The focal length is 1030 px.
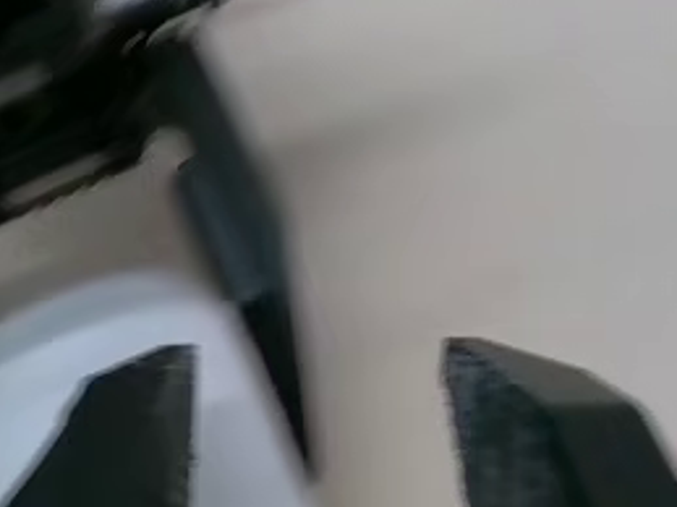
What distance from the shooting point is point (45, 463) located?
72 millimetres

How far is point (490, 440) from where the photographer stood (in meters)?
0.088

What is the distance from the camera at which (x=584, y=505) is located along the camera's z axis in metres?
0.069

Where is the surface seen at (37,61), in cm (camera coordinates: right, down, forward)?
(-4.8, -3.1, 16.2)

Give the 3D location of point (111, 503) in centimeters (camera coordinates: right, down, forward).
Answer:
(-1.5, 1.7, 6.7)

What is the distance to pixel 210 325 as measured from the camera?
0.144 meters

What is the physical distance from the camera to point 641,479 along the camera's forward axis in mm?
71

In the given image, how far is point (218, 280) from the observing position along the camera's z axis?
0.538ft

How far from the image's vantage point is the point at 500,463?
0.281ft

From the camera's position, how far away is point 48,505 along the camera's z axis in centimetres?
6.8

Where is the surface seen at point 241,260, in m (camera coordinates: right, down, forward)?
(-0.016, 0.001, 0.161)

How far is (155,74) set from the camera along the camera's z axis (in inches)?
6.90
